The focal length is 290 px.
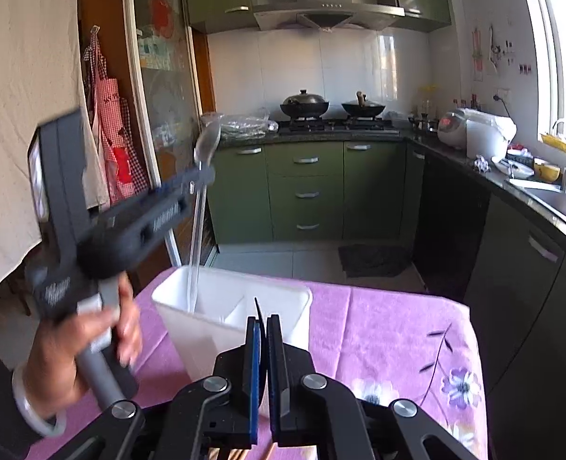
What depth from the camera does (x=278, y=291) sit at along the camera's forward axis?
0.257 m

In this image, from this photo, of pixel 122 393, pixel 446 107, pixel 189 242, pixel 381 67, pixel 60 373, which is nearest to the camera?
pixel 60 373

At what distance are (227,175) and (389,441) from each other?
71.55 inches

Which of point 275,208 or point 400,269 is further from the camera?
point 275,208

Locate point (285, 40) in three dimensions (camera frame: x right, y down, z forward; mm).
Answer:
(52, -1428, 1848)

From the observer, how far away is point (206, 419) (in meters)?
0.064

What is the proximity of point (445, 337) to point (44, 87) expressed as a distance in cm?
147.1

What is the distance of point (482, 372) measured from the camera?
0.795m

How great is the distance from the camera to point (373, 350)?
365 millimetres

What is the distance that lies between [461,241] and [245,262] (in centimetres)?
135.2

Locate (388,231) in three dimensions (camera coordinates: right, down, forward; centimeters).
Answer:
(73.6, 0.3, 192.4)

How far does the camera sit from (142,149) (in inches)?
44.52

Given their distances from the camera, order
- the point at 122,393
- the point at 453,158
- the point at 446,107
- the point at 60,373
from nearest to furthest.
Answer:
the point at 60,373, the point at 122,393, the point at 453,158, the point at 446,107

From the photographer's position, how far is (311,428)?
65 mm

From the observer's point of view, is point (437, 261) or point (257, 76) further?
point (257, 76)

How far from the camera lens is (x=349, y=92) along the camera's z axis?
6.555 ft

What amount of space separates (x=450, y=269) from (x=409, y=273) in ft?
1.660

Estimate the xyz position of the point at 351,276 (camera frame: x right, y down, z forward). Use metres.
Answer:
(0.418, 0.274, 1.720)

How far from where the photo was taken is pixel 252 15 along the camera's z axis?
1.521 meters

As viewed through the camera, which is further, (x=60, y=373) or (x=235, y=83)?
(x=235, y=83)

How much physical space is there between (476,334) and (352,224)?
1144mm

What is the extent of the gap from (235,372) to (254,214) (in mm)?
1845

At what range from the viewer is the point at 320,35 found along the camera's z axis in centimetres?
182.2
